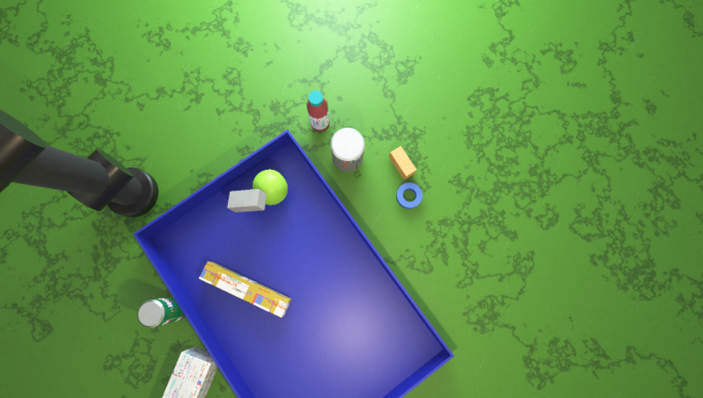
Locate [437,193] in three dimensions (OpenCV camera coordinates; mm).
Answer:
(203, -13, 993)

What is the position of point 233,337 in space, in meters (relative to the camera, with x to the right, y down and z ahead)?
(-0.261, 0.307, 0.926)

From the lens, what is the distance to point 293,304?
0.940 metres

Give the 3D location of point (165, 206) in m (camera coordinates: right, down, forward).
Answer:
(-0.436, 0.018, 0.981)

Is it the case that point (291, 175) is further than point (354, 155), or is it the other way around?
point (291, 175)

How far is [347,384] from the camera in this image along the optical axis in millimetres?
911

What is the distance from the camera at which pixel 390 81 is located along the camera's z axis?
1043 millimetres

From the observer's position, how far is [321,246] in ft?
3.165

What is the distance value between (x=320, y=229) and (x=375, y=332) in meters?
0.263

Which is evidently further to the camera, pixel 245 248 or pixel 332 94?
pixel 332 94

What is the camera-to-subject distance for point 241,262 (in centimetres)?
95.6

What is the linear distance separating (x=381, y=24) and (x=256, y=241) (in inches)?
24.77

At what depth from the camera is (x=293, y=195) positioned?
98.6 centimetres

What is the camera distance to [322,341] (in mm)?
927

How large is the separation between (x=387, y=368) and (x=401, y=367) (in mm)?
31

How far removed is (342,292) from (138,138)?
61.4 centimetres

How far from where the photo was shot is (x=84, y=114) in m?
1.020

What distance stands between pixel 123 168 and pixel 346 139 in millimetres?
462

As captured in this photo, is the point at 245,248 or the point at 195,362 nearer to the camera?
the point at 195,362

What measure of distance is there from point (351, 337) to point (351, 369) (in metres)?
0.068

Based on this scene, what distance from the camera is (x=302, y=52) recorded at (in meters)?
1.055
